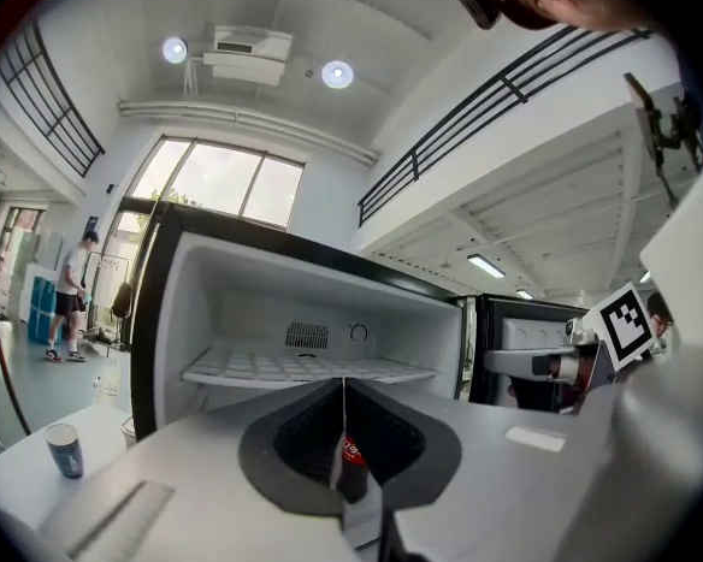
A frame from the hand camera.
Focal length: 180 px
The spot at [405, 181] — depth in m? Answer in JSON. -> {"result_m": 2.36}
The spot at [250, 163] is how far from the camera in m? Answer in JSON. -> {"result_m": 3.00}
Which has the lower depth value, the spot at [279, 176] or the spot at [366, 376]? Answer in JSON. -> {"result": "spot at [366, 376]"}
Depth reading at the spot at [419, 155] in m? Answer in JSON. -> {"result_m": 2.12}
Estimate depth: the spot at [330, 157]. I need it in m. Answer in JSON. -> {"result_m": 3.45}
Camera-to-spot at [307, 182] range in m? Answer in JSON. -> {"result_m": 3.17}
